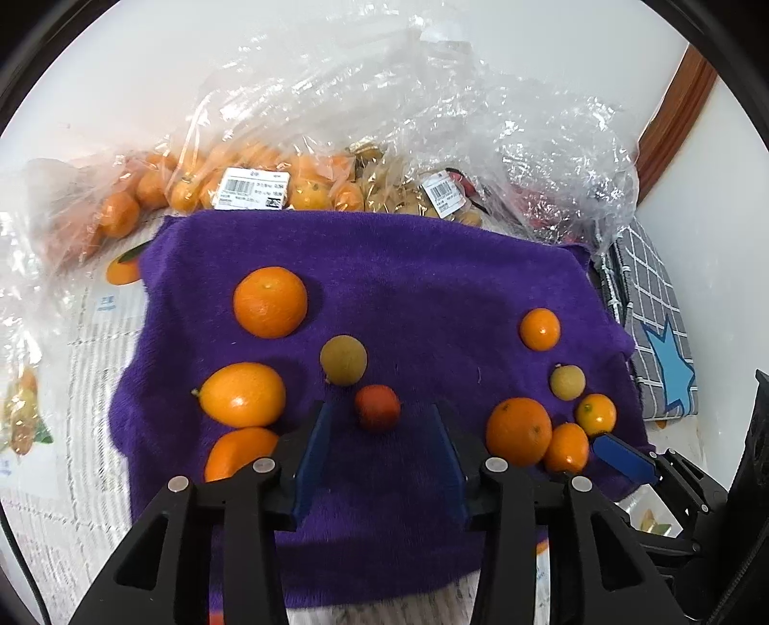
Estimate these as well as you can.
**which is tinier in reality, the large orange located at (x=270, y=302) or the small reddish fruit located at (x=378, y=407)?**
The small reddish fruit.

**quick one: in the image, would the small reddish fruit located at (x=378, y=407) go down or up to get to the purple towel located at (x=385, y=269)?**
Up.

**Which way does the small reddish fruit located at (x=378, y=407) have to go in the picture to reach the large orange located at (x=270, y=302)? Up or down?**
Up.

